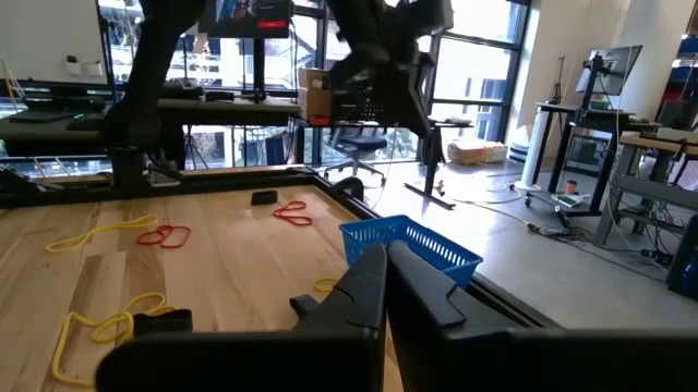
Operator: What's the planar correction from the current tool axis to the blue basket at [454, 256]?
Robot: It's 11.0 centimetres to the right and 16.6 centimetres down in the gripper's frame.
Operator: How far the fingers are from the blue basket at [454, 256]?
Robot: About 34.9 centimetres straight-line.
